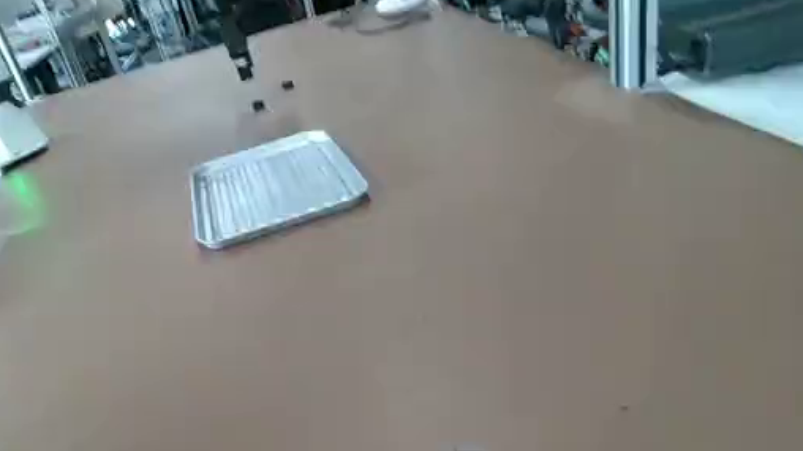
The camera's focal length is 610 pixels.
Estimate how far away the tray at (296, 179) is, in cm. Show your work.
Physical size ≈ 19.9 cm
Edge pixels: (194, 211), (349, 163)
Apparent size = √((349 - 194)² + (211 - 163)²) = 162 px
Distance from the camera = focal length × physical size / apparent size = 610 × 19.9 / 162 = 74.9 cm
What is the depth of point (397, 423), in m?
0.39
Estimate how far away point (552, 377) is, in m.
0.40
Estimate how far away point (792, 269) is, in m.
0.43
